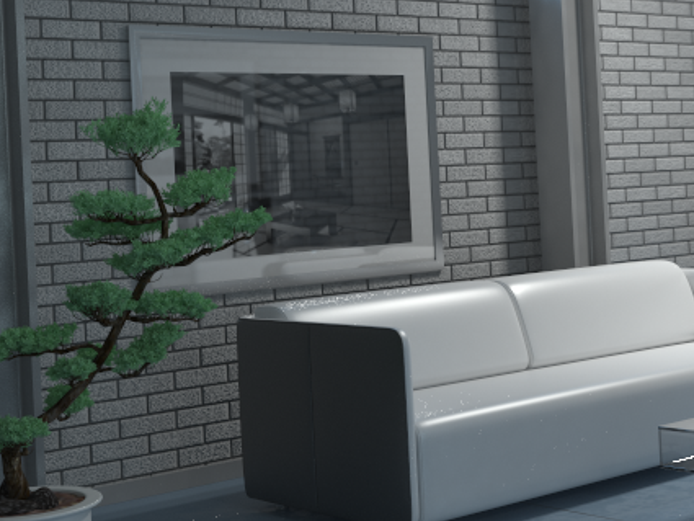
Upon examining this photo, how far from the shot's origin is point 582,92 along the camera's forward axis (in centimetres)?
651

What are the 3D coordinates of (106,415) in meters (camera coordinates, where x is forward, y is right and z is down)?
(5.28, -0.85, 0.55)

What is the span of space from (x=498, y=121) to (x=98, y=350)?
288 cm

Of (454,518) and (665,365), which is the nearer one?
(454,518)

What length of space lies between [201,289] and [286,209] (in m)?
0.50

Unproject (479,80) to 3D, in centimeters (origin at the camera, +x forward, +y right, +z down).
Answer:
(641, 59, -80)

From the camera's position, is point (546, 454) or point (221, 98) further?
point (221, 98)

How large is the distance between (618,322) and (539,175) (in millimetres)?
973

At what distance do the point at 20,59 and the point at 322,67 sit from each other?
1.48m

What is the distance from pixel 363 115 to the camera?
598 centimetres

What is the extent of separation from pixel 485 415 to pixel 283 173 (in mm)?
1598

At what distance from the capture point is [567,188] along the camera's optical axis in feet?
20.9

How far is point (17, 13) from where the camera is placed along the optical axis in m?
4.71

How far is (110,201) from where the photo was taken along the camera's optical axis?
3.88 m

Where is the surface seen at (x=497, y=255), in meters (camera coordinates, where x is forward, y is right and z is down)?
(6.48, 0.67, -0.02)

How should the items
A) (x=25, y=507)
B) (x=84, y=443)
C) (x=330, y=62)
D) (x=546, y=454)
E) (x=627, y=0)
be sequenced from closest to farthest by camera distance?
(x=25, y=507)
(x=546, y=454)
(x=84, y=443)
(x=330, y=62)
(x=627, y=0)

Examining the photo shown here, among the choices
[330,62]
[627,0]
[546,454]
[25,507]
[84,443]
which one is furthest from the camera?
[627,0]

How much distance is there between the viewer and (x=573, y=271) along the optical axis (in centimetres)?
580

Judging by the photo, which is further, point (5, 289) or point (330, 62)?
point (330, 62)

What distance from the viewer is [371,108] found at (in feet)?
19.7

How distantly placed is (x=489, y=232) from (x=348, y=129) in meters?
0.91

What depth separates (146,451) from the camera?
538 cm

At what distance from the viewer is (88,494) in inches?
163
